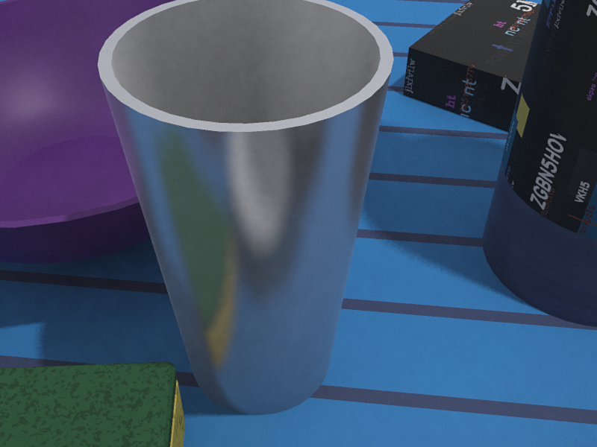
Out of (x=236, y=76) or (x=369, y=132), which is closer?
(x=369, y=132)

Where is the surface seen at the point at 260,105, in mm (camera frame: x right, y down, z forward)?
(-11, -35, 202)

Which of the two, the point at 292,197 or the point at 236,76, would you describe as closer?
the point at 292,197

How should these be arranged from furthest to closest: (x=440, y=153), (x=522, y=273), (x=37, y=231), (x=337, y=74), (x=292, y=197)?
(x=440, y=153)
(x=522, y=273)
(x=37, y=231)
(x=337, y=74)
(x=292, y=197)

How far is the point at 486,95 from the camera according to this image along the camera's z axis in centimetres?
33.5

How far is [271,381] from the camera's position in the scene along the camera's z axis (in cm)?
20.4

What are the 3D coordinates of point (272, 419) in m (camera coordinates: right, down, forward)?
(-0.008, 0.062, 0.217)

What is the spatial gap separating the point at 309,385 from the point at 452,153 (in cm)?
15.5

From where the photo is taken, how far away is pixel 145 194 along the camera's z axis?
0.530 feet

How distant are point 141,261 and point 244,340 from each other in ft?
0.314

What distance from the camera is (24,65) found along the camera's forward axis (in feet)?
1.074

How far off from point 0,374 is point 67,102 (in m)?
0.176

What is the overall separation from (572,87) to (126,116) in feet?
0.431

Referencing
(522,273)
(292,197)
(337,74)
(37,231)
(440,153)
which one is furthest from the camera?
(440,153)

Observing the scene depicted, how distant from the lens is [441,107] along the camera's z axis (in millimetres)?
354

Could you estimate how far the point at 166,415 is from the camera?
18.2 cm

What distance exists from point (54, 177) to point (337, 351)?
0.153 m

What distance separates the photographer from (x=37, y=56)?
33.0cm

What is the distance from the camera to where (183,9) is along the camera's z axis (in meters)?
0.179

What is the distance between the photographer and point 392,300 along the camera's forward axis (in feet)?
0.836

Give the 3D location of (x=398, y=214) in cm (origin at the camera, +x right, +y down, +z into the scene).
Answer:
(4.3, -0.4, 29.1)

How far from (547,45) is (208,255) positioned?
12.3 cm
